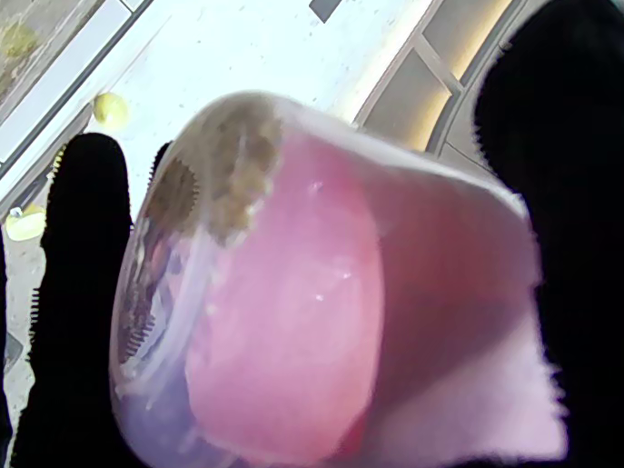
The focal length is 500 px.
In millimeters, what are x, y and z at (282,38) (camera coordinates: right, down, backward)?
(-40, -259, -663)

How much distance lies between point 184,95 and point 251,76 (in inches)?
3.85

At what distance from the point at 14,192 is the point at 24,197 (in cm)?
1.2

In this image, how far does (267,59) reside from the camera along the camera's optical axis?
2.126 ft

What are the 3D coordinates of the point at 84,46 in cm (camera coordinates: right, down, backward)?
(-24.5, -20.6, -50.1)

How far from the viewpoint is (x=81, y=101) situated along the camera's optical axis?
505 mm

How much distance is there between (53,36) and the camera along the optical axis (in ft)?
1.229

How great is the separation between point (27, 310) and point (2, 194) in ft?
0.409

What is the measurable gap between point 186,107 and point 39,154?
185 mm

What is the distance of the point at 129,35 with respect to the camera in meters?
0.539

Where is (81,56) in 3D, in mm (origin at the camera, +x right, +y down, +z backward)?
(-248, -194, -498)

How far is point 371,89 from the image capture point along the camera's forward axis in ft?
2.457

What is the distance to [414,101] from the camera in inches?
31.33

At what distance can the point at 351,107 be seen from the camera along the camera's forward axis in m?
0.727

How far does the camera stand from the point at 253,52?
2.090ft

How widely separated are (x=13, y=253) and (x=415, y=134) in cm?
58.8

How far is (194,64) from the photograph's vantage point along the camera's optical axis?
58.9 cm

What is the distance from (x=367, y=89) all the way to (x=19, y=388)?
0.597 metres
